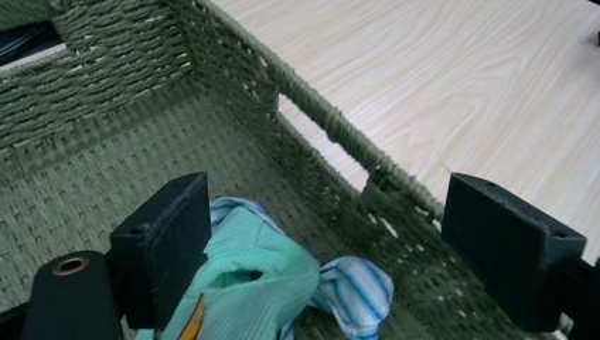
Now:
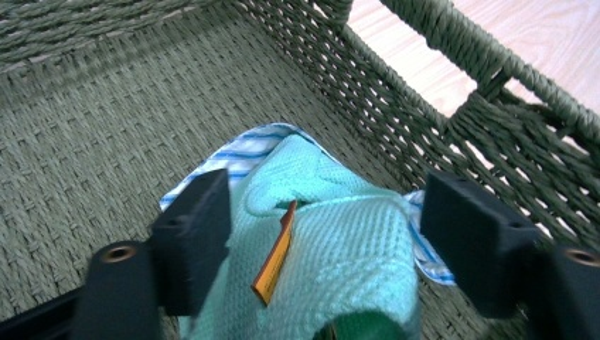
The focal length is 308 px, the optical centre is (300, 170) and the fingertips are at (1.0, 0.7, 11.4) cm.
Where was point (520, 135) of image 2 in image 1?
[404, 216]
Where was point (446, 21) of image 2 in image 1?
[336, 126]
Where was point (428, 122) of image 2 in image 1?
[347, 196]
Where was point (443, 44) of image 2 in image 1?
[338, 142]
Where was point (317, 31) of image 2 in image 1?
[259, 113]
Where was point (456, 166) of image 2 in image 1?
[373, 233]
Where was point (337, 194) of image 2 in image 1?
[274, 262]
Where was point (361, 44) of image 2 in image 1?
[290, 128]
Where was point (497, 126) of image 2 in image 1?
[389, 207]
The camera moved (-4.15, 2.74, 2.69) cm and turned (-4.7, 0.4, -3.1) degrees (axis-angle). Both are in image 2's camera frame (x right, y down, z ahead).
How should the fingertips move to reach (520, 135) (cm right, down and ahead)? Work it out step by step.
Same point in image 1: (404, 216)
Lens distortion: small
With the camera's turn undone = (404, 216) rotated by (4.7, -0.4, 3.1) degrees = (399, 196)
Disparity in x = 399 − 520 = -121 px
Pixels from centre = 399 − 300 = 99 px
Depth = (focal length × move right − pixels from centre × move ahead) / disparity = (308 × (-4.15) − 99 × 2.69) / (-121) = (-1278.2 − 266.31) / (-121) = -1544.51 / (-121) = 12.8 cm
Right of the camera = (x − centre x) × depth / focal length = (520 − 300) × 12.8 / 308 = 9.1 cm
Down from the camera = (y − centre y) × depth / focal length = (135 − 170) × 12.8 / 308 = -1.5 cm
Offset = (right, down, depth) − fingertips = (9.1, -1.5, 12.8) − (1.0, 0.7, 11.4) = (8.1, -2.2, 1.4) cm
Between the fingers? no
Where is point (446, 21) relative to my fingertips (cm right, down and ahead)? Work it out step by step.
Same point in image 1: (336, 126)
Lens distortion: small
With the camera's turn undone = (336, 126) rotated by (4.7, -0.4, 3.1) degrees = (337, 102)
Disparity in x = 337 − 446 = -109 px
Pixels from centre = 337 − 300 = 37 px
Depth = (focal length × move right − pixels from centre × move ahead) / disparity = (308 × (-4.15) − 37 × 2.69) / (-109) = (-1278.2 − 99.53) / (-109) = -1377.73 / (-109) = 12.6 cm
Right of the camera = (x − centre x) × depth / focal length = (446 − 300) × 12.6 / 308 = 6.0 cm
Down from the camera = (y − centre y) × depth / focal length = (21 − 170) × 12.6 / 308 = -6.1 cm
Offset = (right, down, depth) − fingertips = (6.0, -6.1, 12.6) − (1.0, 0.7, 11.4) = (5.0, -6.8, 1.2) cm
Between the fingers? no
